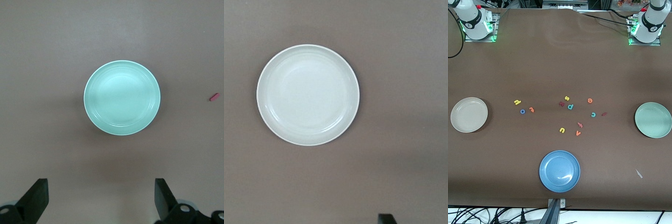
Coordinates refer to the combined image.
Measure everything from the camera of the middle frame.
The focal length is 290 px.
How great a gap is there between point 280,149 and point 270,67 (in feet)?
0.569

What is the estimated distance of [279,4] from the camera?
532 mm

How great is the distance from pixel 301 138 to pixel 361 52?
0.209 m

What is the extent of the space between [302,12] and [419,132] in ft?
1.100

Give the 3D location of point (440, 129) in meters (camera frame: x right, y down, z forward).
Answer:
(0.213, 0.035, 0.598)

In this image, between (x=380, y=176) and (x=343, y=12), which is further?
(x=380, y=176)

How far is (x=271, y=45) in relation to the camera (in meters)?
0.548

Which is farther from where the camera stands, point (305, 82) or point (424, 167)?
point (424, 167)

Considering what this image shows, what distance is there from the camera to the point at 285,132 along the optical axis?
0.576 meters

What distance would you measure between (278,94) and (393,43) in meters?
0.245

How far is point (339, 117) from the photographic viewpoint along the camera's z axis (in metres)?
0.579

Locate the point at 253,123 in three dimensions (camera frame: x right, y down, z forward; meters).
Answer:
(-0.171, 0.025, 0.581)

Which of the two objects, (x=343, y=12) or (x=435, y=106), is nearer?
(x=343, y=12)

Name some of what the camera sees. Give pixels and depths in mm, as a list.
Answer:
- beige plate [307,94]: 569 mm

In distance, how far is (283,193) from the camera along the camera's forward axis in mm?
617

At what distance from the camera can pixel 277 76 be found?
0.554 metres

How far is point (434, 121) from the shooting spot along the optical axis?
0.594 meters

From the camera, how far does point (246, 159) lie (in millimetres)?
597
